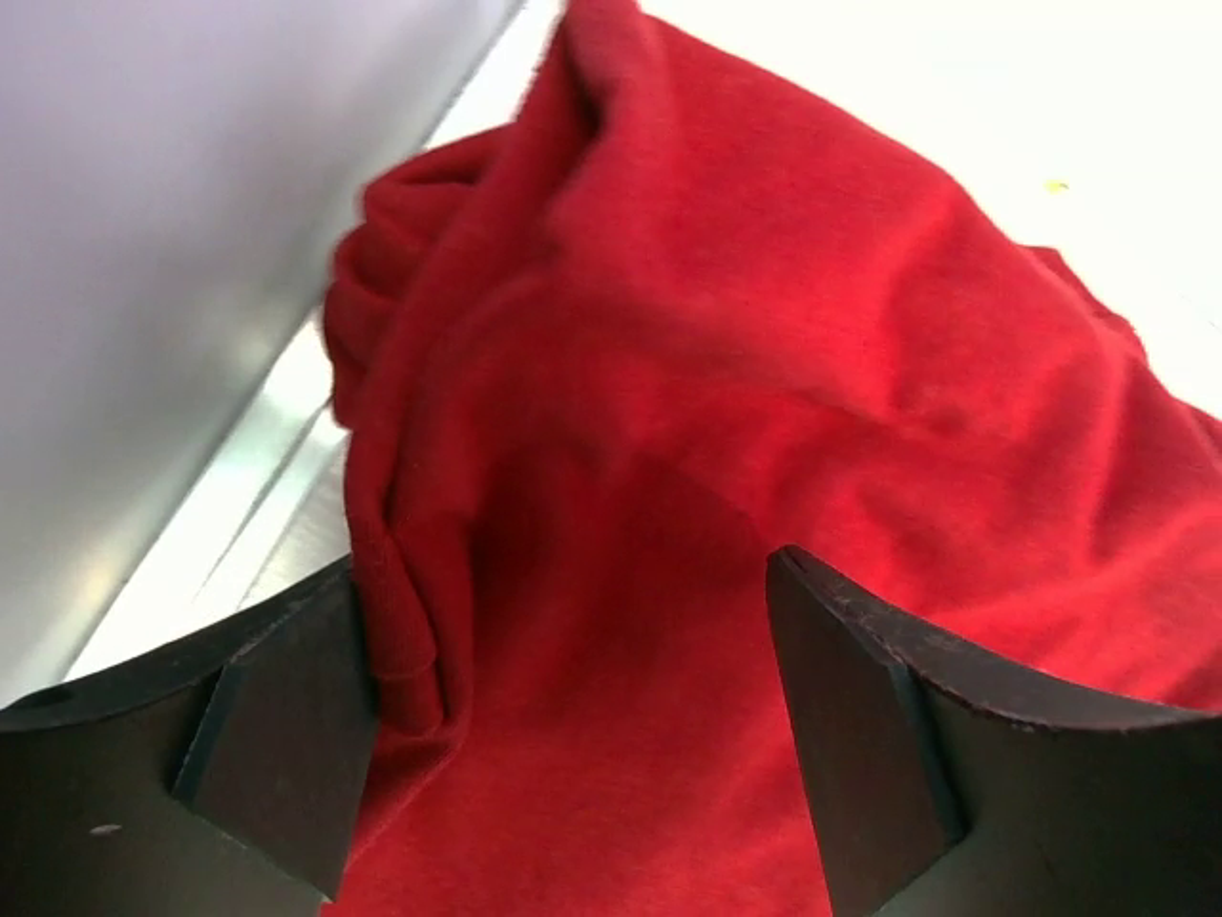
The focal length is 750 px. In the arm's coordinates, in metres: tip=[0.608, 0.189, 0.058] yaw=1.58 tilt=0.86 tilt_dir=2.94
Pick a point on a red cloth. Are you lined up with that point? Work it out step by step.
Red cloth: pixel (669, 329)
Going straight down, the gripper lands at: (587, 550)
Error right in the picture ~ 0.012 m
Error up in the picture ~ 0.042 m
Picture right, in the arm's axes = (cos(yaw), sin(yaw)) = (cos(1.58), sin(1.58)) = (-0.009, 1.000)
Picture up, in the arm's axes = (-sin(yaw), cos(yaw)) = (-1.000, -0.009)
Move = error right * picture right + error up * picture up = 0.012 * (-0.009, 1.000) + 0.042 * (-1.000, -0.009) = (-0.042, 0.012) m
Goal = tip + move = (0.608, 0.189) + (-0.042, 0.012) = (0.566, 0.201) m
Length of the move = sqrt((-0.042)**2 + 0.012**2) = 0.044 m
Lined up (within 0.02 m)? 0.044 >= 0.02, so no
